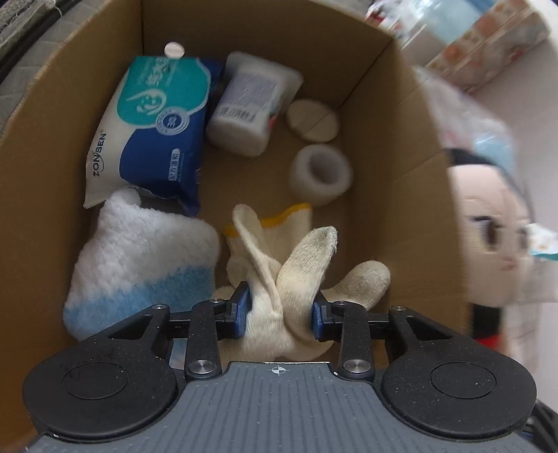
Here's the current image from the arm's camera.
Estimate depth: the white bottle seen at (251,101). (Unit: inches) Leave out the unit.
6.4
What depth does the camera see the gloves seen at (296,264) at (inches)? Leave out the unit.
5.3
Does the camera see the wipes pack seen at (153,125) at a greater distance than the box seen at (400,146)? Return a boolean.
false
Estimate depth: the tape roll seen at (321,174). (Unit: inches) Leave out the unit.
8.2
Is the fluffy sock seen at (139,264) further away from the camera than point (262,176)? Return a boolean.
false
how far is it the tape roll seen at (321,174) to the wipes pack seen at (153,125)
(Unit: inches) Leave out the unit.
5.2
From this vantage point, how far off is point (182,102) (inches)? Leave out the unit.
5.4
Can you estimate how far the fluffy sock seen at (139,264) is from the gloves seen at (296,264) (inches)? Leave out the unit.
3.3
